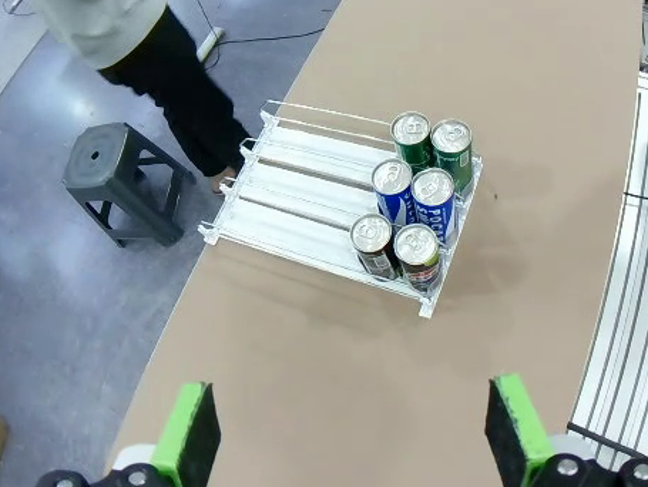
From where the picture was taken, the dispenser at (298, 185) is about 80.7 centimeters away.
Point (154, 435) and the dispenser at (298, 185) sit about 44.8 centimeters from each other.
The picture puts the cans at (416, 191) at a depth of 59.7 centimeters.
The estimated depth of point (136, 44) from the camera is 112.3 centimeters.
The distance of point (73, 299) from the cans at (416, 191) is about 180.8 centimeters.
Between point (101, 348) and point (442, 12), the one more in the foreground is point (442, 12).
